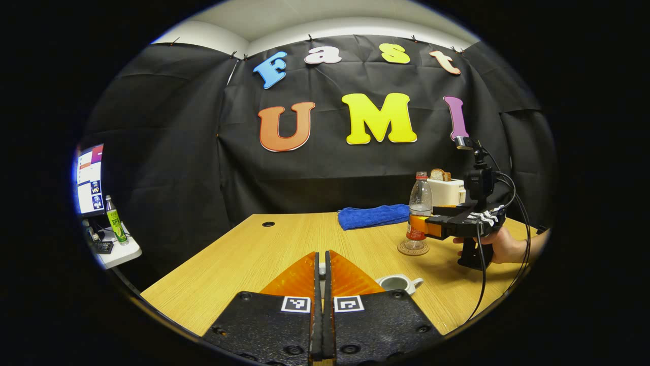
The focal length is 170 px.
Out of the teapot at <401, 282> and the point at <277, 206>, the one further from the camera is the point at <277, 206>.
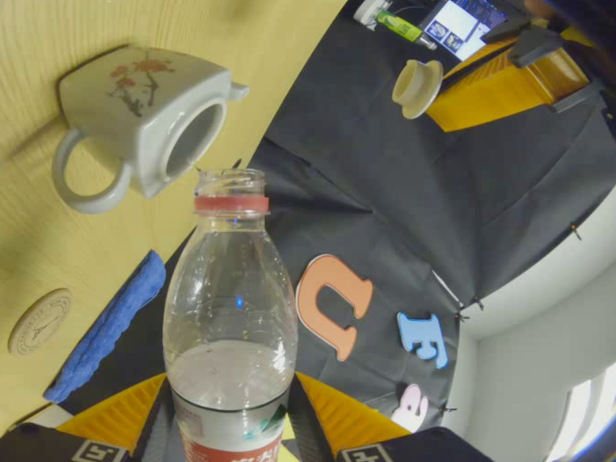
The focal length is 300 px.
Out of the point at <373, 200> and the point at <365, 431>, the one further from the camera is the point at <373, 200>.
